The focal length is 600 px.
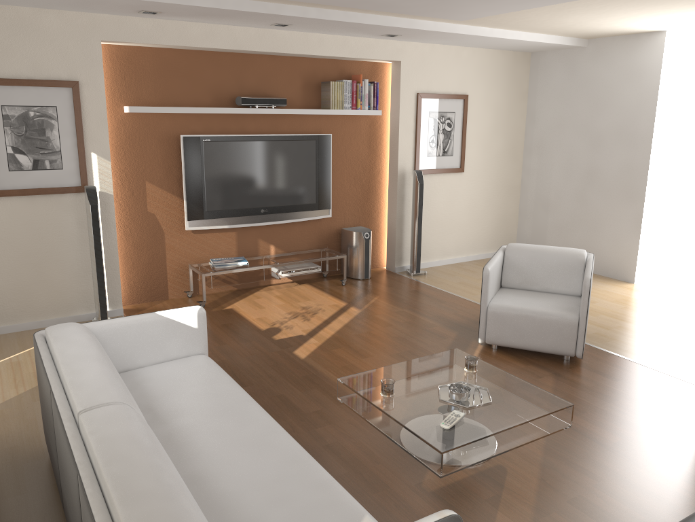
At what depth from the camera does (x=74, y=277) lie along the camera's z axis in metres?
5.09

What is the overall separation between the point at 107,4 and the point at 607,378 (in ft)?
14.6

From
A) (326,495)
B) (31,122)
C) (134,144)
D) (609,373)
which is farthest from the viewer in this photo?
(134,144)

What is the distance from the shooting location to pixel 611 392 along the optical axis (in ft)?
13.0

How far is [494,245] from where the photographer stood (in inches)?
303

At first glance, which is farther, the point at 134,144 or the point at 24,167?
the point at 134,144

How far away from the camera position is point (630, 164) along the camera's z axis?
6417 millimetres

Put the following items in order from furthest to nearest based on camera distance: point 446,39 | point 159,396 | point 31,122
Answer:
1. point 446,39
2. point 31,122
3. point 159,396

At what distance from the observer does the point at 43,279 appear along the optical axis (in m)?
4.96

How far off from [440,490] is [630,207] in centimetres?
473

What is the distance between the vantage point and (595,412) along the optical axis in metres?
3.68

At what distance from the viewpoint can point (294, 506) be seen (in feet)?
7.10

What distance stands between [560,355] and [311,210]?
3.00 meters

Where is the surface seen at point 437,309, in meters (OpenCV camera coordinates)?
(0.84, 0.45, 5.60)

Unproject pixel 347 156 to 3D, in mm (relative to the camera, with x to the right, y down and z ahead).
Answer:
(4, -1136, 6562)

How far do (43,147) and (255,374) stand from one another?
2.51 metres

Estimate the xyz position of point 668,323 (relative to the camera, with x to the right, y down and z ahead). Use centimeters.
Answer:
(282, 55, 530)

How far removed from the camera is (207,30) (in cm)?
525

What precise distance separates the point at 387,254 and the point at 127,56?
342 centimetres

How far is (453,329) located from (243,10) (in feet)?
9.98

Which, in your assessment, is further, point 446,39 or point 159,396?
point 446,39

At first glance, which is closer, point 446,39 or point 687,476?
point 687,476

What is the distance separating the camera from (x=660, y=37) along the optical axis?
599cm
